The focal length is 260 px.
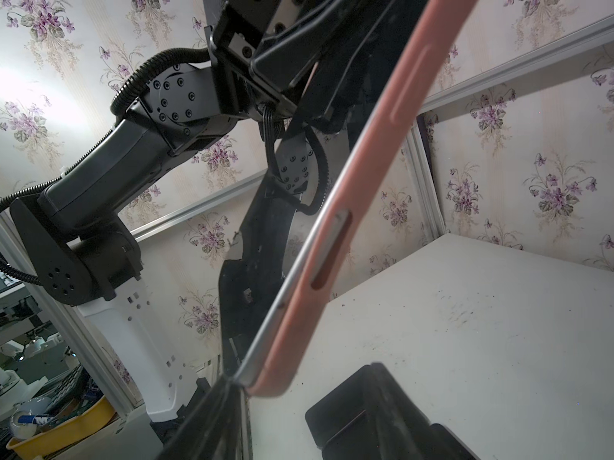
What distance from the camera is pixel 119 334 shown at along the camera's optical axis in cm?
34.1

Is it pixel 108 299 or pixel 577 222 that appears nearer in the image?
pixel 108 299

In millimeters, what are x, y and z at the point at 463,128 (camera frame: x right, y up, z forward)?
(421, 258, 704)

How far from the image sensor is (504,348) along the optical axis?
0.430 metres

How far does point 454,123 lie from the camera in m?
0.723

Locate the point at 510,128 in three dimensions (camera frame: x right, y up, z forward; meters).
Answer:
(0.462, 0.217, 0.595)

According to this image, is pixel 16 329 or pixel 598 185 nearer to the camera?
pixel 598 185

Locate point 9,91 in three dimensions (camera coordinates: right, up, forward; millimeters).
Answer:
(-625, 274, 529)

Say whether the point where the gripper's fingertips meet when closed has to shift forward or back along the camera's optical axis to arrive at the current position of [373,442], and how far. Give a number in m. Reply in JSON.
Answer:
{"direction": "back", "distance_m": 0.031}

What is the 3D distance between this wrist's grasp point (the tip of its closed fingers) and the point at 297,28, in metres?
0.134

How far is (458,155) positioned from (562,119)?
0.250 metres

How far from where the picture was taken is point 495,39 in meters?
0.558

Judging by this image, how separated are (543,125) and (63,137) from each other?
1.031 m

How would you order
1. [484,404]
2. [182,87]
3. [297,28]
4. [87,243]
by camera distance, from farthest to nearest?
[484,404] → [87,243] → [182,87] → [297,28]

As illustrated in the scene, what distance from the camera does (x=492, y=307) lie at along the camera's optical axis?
512mm

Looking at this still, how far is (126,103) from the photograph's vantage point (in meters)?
0.227

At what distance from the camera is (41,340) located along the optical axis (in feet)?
3.003

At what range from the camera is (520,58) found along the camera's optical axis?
46.2 cm

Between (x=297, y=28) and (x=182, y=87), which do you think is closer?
(x=297, y=28)

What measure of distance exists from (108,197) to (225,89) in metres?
0.170

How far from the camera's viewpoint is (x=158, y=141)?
9.40 inches

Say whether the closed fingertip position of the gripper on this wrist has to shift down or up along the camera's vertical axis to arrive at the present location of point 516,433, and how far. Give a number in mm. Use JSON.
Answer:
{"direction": "down", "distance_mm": 187}

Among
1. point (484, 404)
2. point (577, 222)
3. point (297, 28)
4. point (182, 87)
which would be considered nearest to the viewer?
point (297, 28)

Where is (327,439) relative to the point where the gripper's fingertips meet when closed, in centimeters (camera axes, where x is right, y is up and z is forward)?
(3.4, -25.6, 31.2)

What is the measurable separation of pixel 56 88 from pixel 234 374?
2.556ft

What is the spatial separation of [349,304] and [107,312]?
53.8 centimetres

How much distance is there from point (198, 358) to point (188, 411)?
37.6 centimetres
